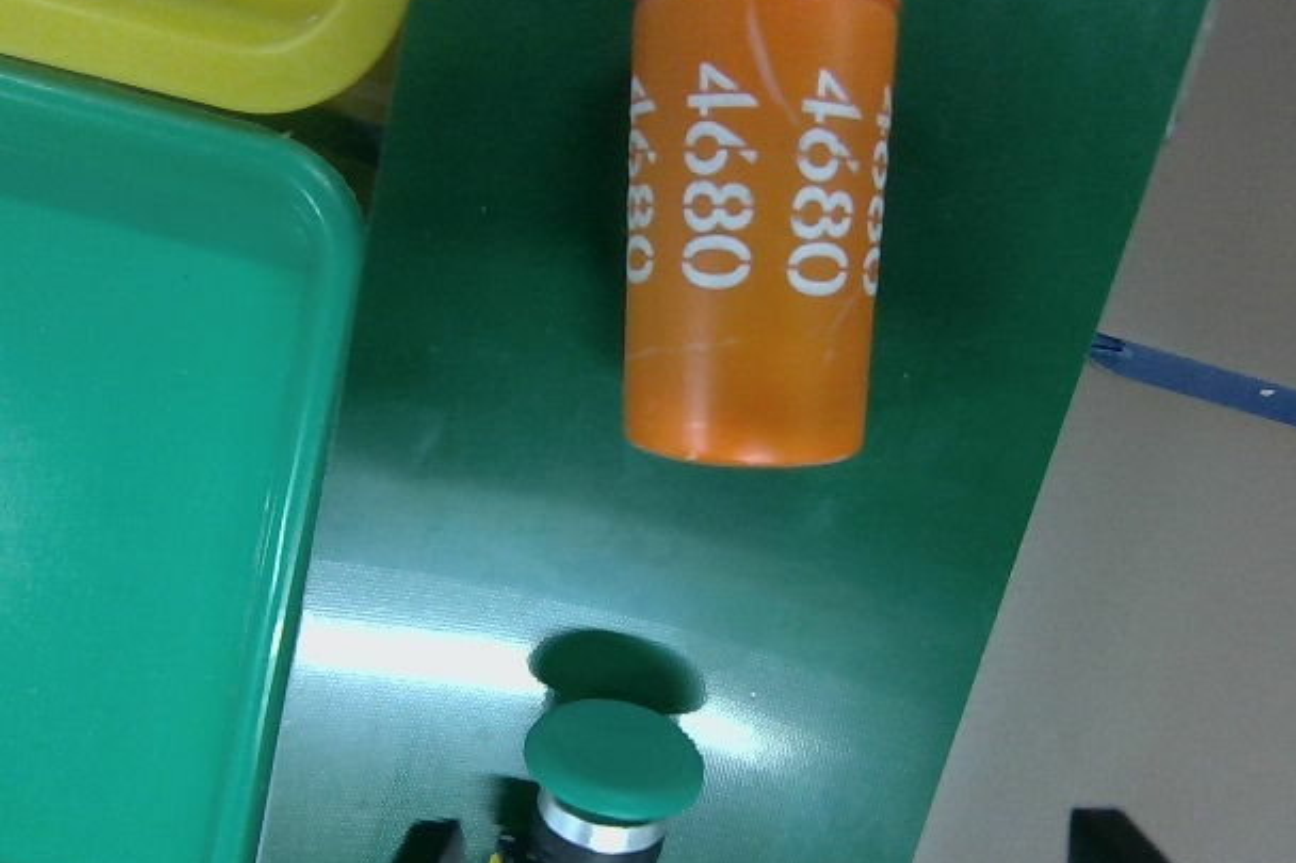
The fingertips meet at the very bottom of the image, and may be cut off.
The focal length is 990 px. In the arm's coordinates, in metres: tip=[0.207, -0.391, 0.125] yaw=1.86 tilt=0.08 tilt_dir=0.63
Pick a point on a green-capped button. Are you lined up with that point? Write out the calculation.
Green-capped button: pixel (608, 757)
Going straight down, the gripper lands at: (733, 691)
Offset right in the image ≈ -0.027 m
Offset up in the image ≈ -0.008 m
Image right, in the arm's axes = (cos(yaw), sin(yaw)) = (cos(1.86), sin(1.86)) = (-0.285, 0.958)
Image up, in the arm's axes = (-sin(yaw), cos(yaw)) = (-0.958, -0.285)
Move = offset right · image right + offset up · image up = -0.027 · (-0.285, 0.958) + (-0.008) · (-0.958, -0.285) = (0.015, -0.024) m
Target = tip + move = (0.207, -0.391) + (0.015, -0.024) = (0.222, -0.415) m
Distance to move = √(0.015² + (-0.024)²) = 0.028 m
Lined up (within 0.02 m)? 0.028 ≥ 0.02, so no
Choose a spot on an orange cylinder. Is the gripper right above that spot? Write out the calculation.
Orange cylinder: pixel (764, 64)
Going straight down, the gripper lands at: (733, 691)
Offset right in the image ≈ 0.003 m
Offset up in the image ≈ 0.120 m
Image right, in the arm's axes = (cos(yaw), sin(yaw)) = (cos(1.86), sin(1.86)) = (-0.285, 0.958)
Image up, in the arm's axes = (-sin(yaw), cos(yaw)) = (-0.958, -0.285)
Move = offset right · image right + offset up · image up = 0.003 · (-0.285, 0.958) + 0.120 · (-0.958, -0.285) = (-0.116, -0.031) m
Target = tip + move = (0.207, -0.391) + (-0.116, -0.031) = (0.091, -0.422) m
Distance to move = √((-0.116)² + (-0.031)²) = 0.120 m
Lined up (within 0.02 m)? 0.120 ≥ 0.02, so no
